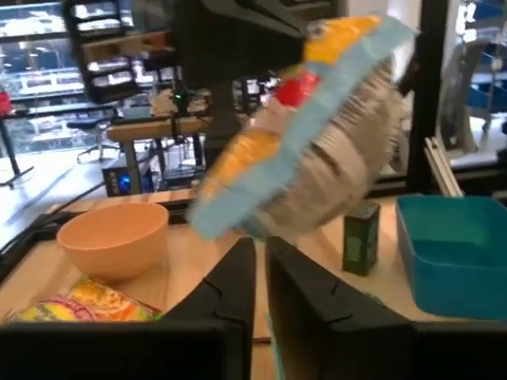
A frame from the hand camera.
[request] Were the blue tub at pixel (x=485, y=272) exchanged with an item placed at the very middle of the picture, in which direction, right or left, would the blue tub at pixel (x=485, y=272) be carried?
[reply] left
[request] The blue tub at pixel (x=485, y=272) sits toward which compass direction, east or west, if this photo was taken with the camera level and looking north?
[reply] east
